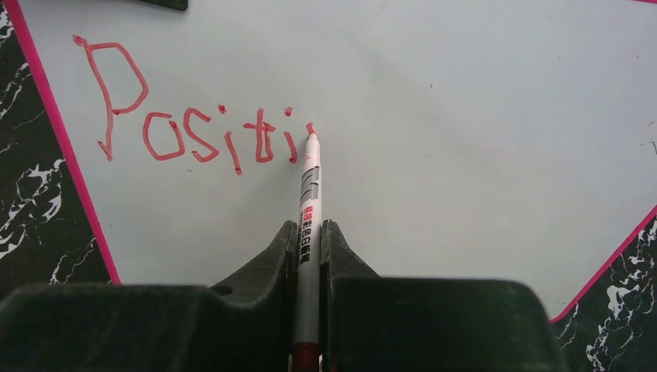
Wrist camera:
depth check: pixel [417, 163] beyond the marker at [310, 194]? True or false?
True.
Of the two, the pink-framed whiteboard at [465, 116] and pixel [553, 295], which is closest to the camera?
The pink-framed whiteboard at [465, 116].
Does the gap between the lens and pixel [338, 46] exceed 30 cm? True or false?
False.
